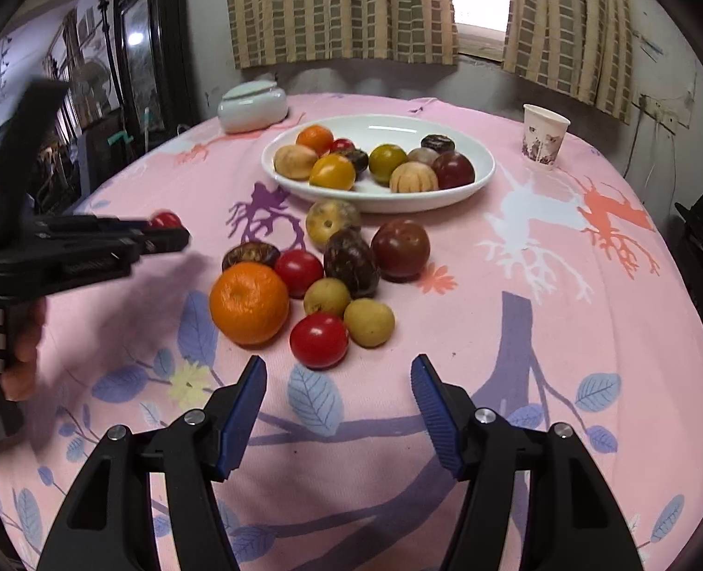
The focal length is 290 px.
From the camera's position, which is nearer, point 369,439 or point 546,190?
point 369,439

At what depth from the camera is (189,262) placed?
0.709 feet

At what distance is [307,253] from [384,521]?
159 mm

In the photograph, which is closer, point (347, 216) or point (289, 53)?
point (347, 216)

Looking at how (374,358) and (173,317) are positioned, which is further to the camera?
(173,317)

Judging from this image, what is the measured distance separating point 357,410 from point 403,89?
109.8cm

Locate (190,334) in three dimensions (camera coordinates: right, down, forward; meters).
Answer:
(-0.107, 0.033, 0.168)

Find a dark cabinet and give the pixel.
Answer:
(131, 78)

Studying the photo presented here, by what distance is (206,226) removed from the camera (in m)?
0.25

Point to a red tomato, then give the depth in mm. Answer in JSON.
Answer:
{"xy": [319, 340], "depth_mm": 140}

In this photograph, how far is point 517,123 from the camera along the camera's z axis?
45.0 centimetres

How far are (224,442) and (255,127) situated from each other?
519mm

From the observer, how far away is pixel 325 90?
97.5 cm

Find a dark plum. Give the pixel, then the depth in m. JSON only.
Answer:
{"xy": [400, 250], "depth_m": 0.175}

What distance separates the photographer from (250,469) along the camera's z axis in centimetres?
11.3

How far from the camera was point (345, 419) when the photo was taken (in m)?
0.13

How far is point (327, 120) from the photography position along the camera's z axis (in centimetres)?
35.8

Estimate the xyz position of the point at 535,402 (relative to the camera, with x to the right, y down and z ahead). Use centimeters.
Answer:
(10.5, 6.6, 12.7)

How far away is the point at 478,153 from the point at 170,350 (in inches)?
14.01

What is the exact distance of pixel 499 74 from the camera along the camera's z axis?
0.68 meters
